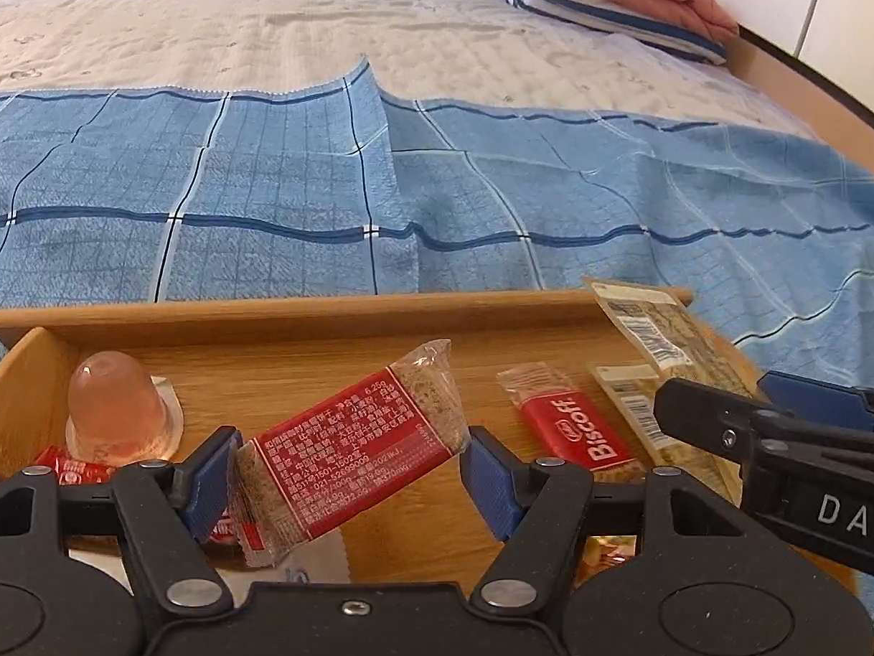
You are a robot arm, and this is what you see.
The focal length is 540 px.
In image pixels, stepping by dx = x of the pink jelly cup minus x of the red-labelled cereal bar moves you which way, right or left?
left

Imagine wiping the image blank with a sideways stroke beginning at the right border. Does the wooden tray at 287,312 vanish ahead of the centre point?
no

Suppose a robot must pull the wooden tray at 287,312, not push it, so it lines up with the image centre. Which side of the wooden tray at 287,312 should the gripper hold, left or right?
right

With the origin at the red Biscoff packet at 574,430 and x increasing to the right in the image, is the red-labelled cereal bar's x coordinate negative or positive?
negative

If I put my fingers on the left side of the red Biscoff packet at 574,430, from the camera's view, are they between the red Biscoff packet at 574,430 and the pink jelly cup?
yes

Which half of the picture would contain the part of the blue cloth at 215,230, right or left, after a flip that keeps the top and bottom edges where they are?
right

